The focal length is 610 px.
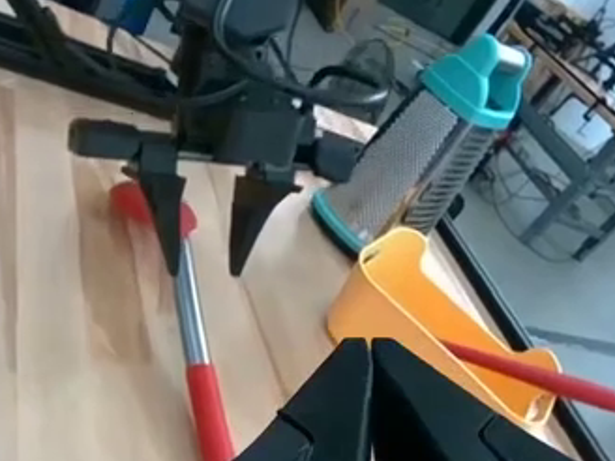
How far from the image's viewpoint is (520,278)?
3153 millimetres

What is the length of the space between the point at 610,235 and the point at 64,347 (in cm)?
461.1

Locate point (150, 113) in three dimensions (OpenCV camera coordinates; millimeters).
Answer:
(-165, -123, 661)

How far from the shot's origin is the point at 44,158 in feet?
1.700

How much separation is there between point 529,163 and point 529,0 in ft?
3.942

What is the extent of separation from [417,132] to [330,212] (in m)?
0.125

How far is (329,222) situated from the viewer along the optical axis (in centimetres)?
65.2

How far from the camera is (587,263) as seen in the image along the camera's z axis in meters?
3.833

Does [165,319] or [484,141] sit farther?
[484,141]

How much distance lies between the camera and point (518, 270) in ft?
10.502

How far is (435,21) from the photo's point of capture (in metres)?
5.022

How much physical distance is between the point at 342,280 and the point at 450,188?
0.524 feet

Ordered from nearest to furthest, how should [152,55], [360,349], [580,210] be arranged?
[360,349]
[152,55]
[580,210]

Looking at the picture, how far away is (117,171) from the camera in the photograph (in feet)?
1.831

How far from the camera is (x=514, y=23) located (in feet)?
13.823

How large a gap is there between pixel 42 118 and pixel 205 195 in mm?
159

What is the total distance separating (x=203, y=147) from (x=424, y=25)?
199.26 inches

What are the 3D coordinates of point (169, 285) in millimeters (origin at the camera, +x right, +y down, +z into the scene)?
(-108, 44, 483)

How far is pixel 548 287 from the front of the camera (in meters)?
3.247

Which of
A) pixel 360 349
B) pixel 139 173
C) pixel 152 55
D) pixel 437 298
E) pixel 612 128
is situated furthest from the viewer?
pixel 612 128

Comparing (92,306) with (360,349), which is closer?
(360,349)

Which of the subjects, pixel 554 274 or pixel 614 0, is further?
pixel 614 0

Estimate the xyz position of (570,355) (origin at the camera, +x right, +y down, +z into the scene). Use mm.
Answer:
(1248, 590, 2831)
